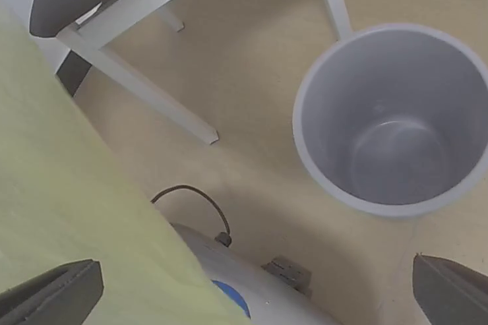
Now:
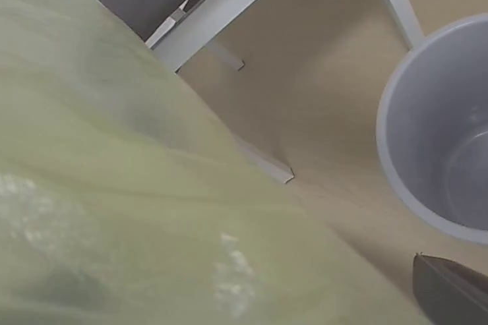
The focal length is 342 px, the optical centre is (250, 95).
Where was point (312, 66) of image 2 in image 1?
[247, 38]
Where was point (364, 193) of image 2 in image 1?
[279, 160]
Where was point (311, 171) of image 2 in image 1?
[234, 136]
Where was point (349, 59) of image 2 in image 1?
[282, 37]
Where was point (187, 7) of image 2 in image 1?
out of view
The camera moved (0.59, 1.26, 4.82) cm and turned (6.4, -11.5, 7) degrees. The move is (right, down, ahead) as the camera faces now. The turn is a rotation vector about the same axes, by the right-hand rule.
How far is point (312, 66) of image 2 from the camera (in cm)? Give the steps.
Match in image 1: (247, 38)
Lens distortion: small
Without the rotation = (247, 38) rotated by (-6.4, 11.5, -7) degrees = (311, 73)
Disparity in y = 73 - 66 = 7 px, too small to triangulate
Depth ≈ 75.6 cm
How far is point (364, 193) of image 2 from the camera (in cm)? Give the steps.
Match in image 1: (279, 160)
Lens distortion: too large to triangulate
Depth ≈ 55.0 cm
